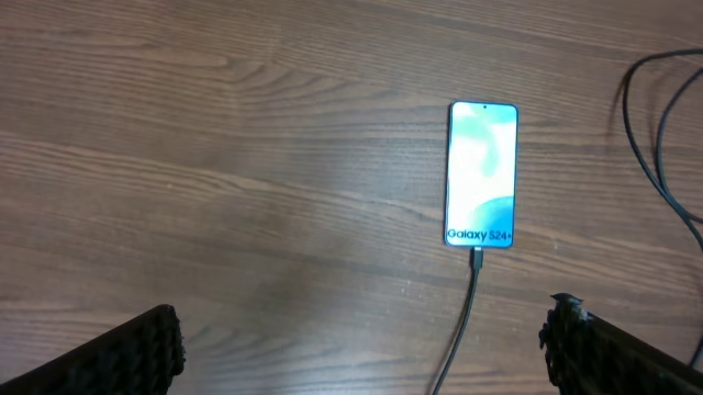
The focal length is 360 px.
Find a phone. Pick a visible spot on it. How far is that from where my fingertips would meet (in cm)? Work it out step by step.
Where the fingertips would meet: at (348, 324), depth ~ 9.5 cm
Phone: at (481, 158), depth ~ 38.3 cm
Forward = object depth - fingertip depth = 38.3 - 9.5 = 28.8 cm
Right of the fingertips ~ 14.0 cm
Down from the fingertips ~ -7.6 cm
Straight-line distance = sqrt(forward**2 + right**2 + down**2) = sqrt(28.8**2 + 14.0**2 + (-7.6)**2) = 32.9 cm
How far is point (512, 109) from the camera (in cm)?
38.6
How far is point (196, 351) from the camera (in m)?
0.370
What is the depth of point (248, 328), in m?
0.374
